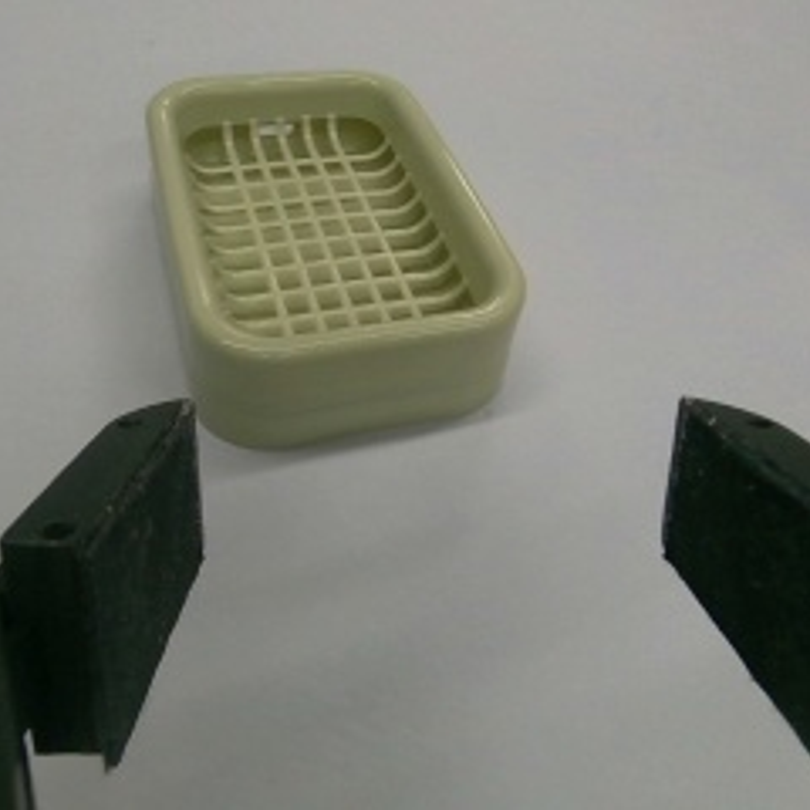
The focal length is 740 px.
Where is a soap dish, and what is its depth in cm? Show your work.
Position in the image: (335, 254)
Edges: (172, 276), (488, 219)
Size in the image = sqrt((488 - 172)^2 + (276 - 219)^2) = 321 px
Actual size ≈ 8.4 cm
Distance from the camera = focal length * actual size / size in the image = 740 * 8.4 / 321 = 19.4 cm
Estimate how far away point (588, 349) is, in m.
0.215
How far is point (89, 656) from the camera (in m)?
0.069
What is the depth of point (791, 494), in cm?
7.7
